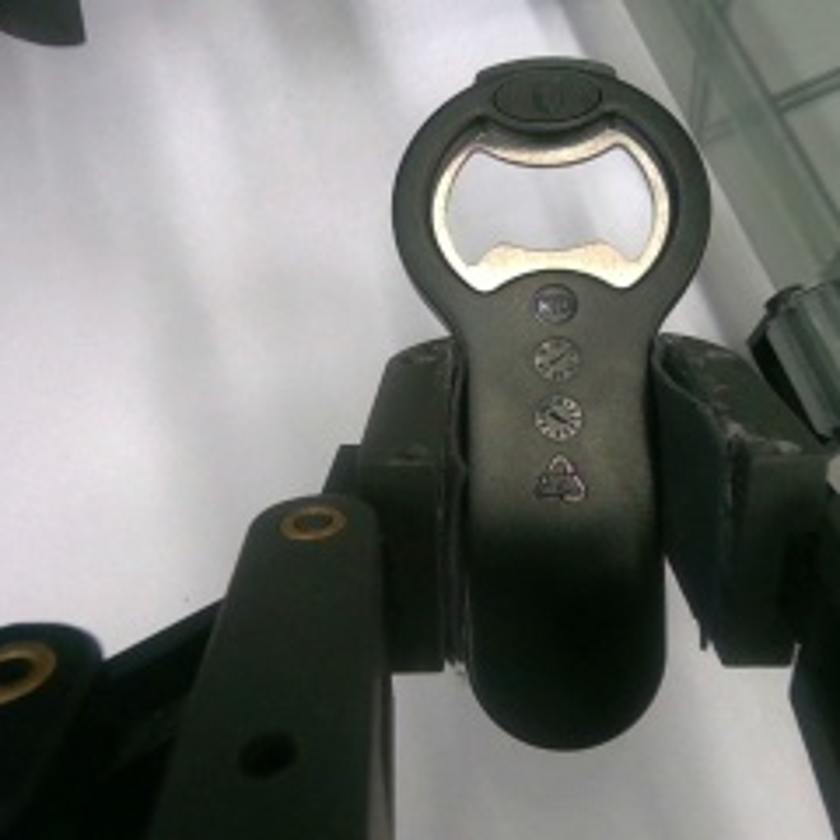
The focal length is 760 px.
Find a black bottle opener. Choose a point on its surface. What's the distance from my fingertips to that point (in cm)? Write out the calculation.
Where the fingertips would meet: at (562, 464), depth ≈ 11.2 cm
Black bottle opener: at (551, 316), depth ≈ 9.2 cm
Forward = object depth − fingertip depth = 9.2 − 11.2 = -2.0 cm
Right of the fingertips ≈ -0.3 cm
Down from the fingertips ≈ -1.9 cm
Straight-line distance = √(forward² + right² + down²) = √((-2.0)² + (-0.3)² + (-1.9)²) = 2.8 cm
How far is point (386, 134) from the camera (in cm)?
17.5
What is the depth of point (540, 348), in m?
0.092
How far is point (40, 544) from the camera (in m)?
0.167
